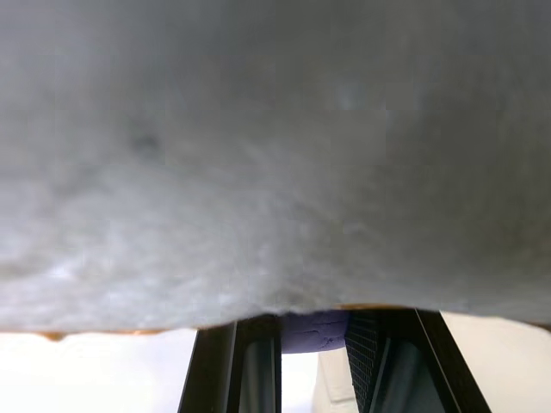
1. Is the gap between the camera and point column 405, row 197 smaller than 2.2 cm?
no
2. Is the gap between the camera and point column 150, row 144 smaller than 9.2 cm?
yes
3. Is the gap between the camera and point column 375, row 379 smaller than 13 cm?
yes
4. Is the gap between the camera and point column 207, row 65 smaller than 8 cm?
yes
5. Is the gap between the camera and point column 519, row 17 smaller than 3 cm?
no
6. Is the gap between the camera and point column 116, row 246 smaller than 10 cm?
yes
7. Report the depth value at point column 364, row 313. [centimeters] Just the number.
7.0
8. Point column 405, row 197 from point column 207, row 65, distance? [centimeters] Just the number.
3.5
